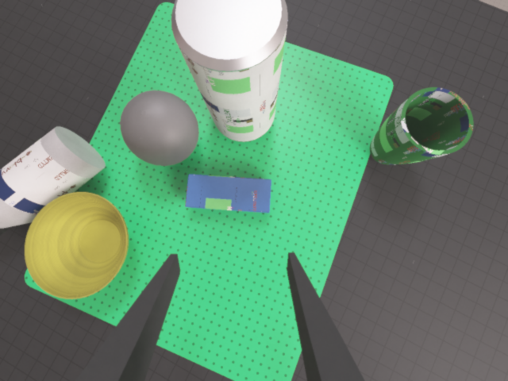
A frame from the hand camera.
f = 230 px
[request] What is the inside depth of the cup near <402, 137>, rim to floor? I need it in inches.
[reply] 2.7
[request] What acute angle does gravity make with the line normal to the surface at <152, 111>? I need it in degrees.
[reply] 10
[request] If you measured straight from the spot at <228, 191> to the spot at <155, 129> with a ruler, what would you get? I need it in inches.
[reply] 3.2
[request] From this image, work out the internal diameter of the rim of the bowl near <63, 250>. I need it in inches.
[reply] 3.5
